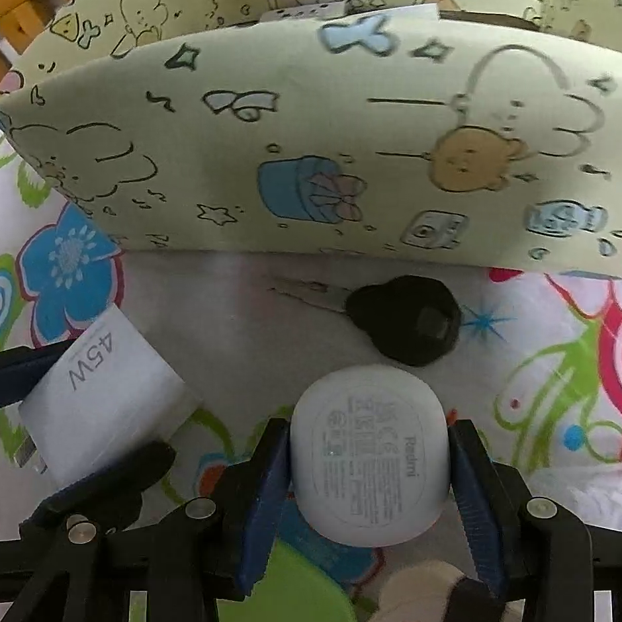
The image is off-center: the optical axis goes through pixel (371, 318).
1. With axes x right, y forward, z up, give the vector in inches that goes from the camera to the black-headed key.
(0.5, 5.4, 0.1)
